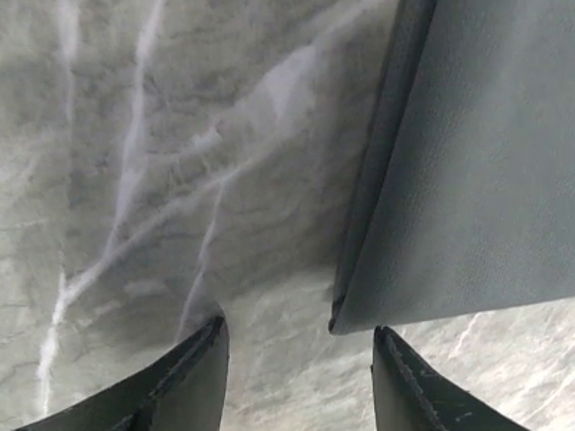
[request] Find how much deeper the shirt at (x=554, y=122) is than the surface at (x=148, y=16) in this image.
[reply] ~3.9 cm
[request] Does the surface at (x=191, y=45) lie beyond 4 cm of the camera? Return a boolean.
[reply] true
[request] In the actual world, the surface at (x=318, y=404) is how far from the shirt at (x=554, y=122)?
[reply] ~11.8 cm
